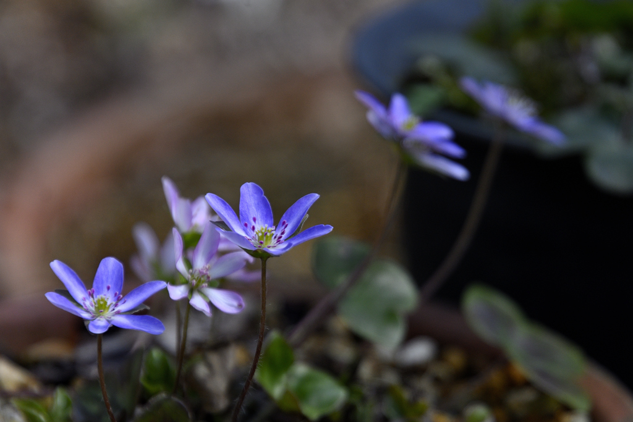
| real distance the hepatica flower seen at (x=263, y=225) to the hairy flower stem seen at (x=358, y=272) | 2 inches |
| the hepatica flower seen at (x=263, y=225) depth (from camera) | 7 inches |
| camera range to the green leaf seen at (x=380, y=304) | 9 inches |
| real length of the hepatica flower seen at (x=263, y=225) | 1 inch |
